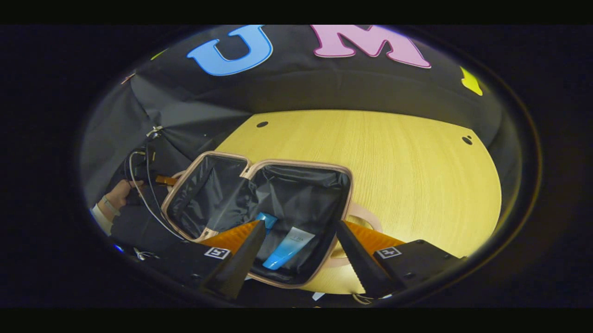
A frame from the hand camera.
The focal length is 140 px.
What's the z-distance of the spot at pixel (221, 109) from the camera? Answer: 48.1 centimetres
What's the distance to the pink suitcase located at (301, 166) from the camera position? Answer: 28.5 centimetres
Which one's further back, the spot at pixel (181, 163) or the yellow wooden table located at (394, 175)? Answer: The spot at pixel (181, 163)
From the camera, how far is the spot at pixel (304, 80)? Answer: 37.9 centimetres
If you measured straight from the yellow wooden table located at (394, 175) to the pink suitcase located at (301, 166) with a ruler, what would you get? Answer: 23.5 centimetres
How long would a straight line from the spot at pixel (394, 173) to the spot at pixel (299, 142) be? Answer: 30.7 centimetres
